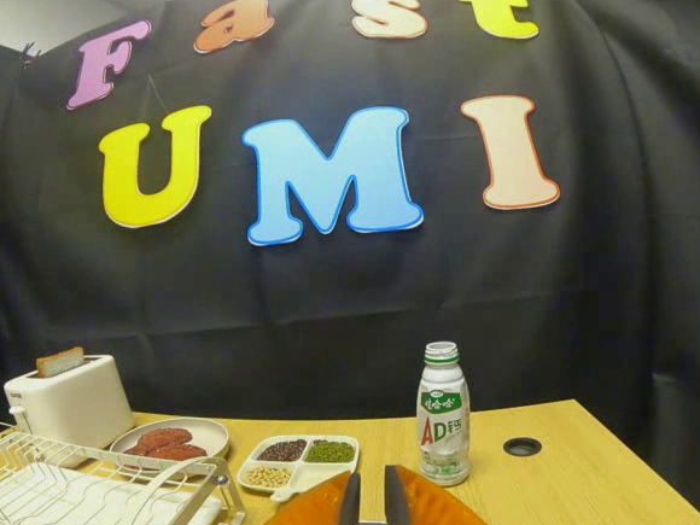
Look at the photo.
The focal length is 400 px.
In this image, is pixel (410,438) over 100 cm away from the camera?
No
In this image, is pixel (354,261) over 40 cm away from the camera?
Yes
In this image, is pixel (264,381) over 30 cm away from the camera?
Yes
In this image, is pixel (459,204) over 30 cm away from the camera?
Yes
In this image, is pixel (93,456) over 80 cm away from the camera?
No
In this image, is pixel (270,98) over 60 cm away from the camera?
Yes
